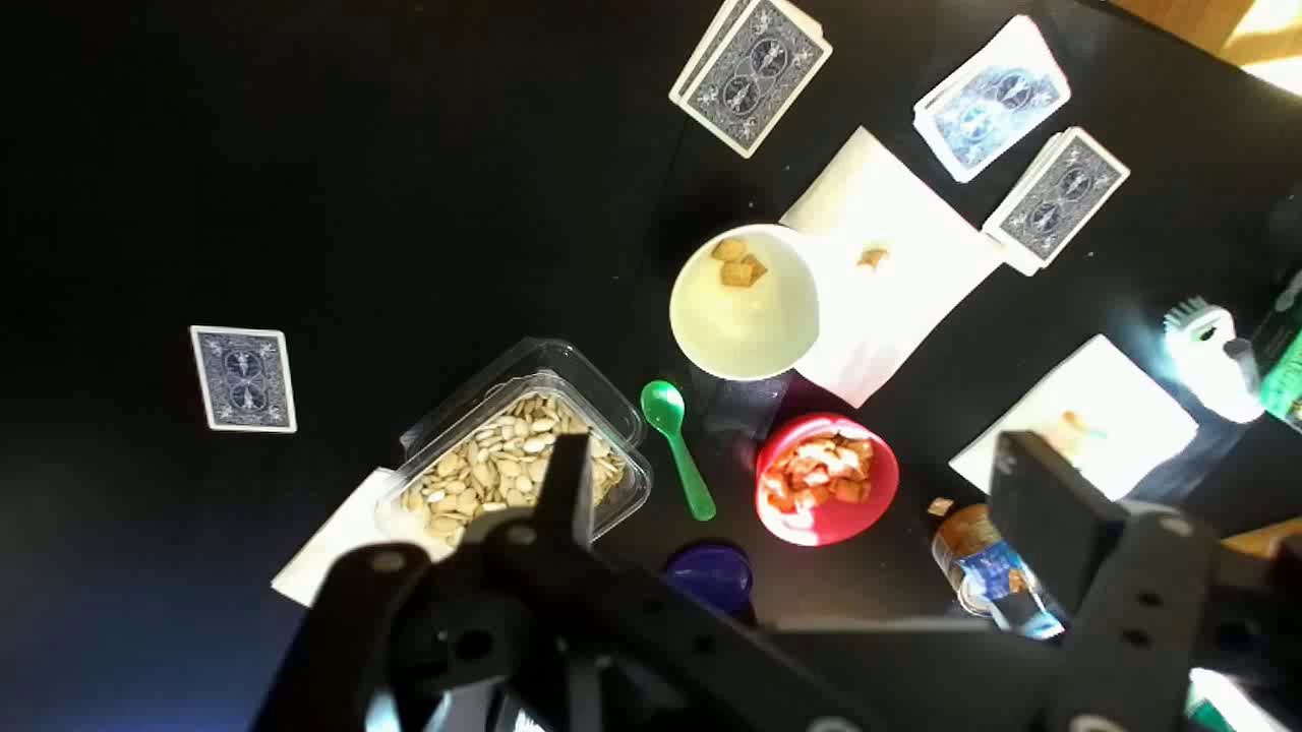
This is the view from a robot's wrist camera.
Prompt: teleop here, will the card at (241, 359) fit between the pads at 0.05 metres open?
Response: no

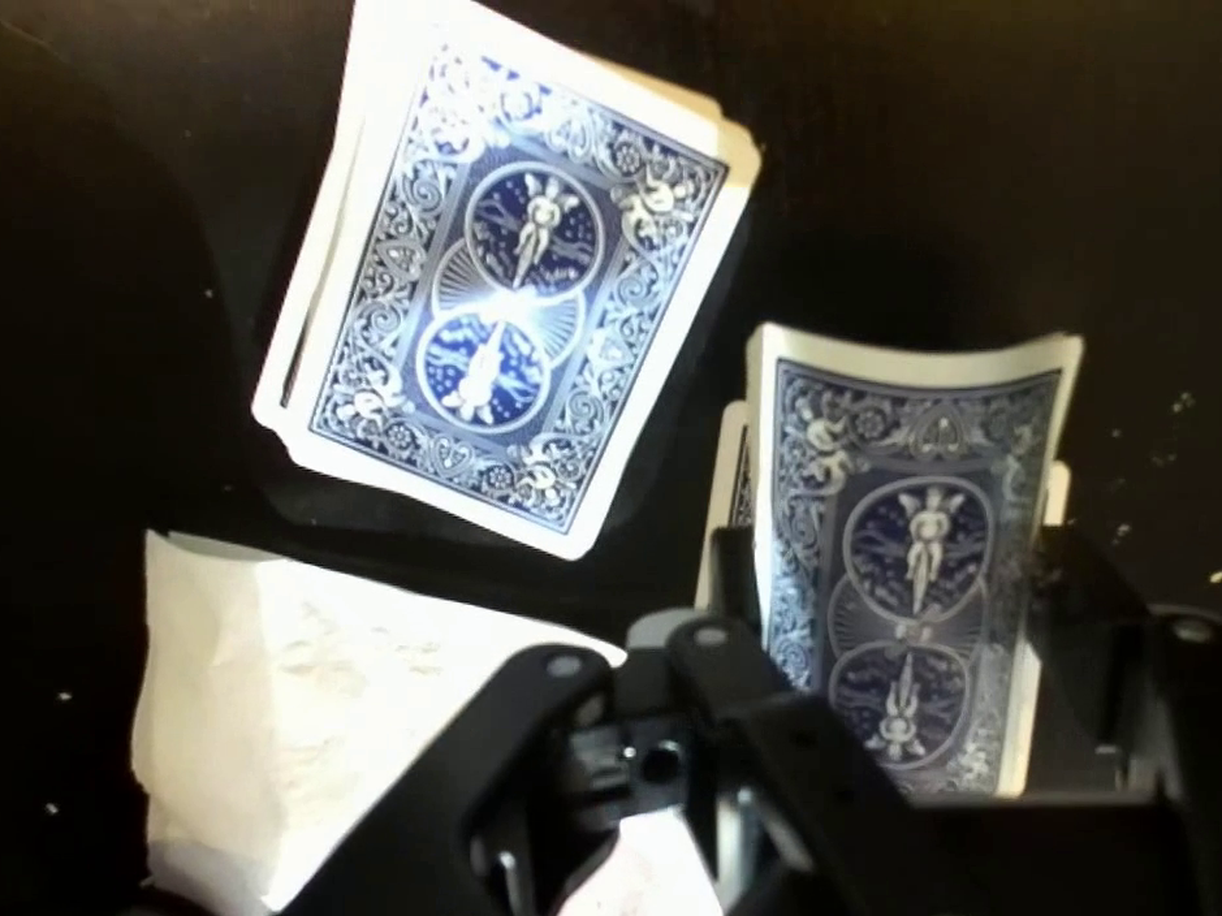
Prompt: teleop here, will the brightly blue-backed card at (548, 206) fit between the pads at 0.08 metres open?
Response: yes

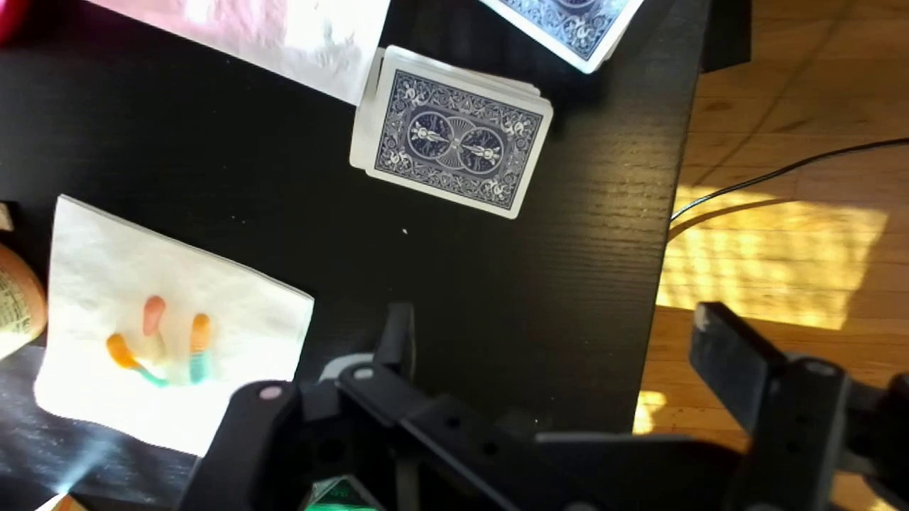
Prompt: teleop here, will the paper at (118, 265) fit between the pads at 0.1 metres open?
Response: no

